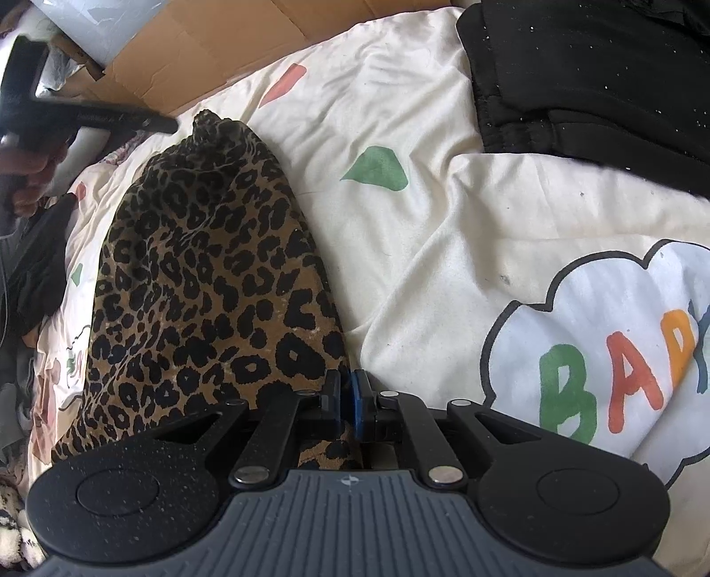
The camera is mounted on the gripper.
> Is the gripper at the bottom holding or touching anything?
Its closed jaws are over the edge of the leopard-print fabric, but it isn't clear whether they are gripping it.
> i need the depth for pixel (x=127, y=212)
From where the picture was taken, pixel (x=127, y=212) is about 11.3 inches away.
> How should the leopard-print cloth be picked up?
Pinch a fold and lift gently
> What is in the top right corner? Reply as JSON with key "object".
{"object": "folded black fabric"}
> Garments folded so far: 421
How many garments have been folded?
421 garments
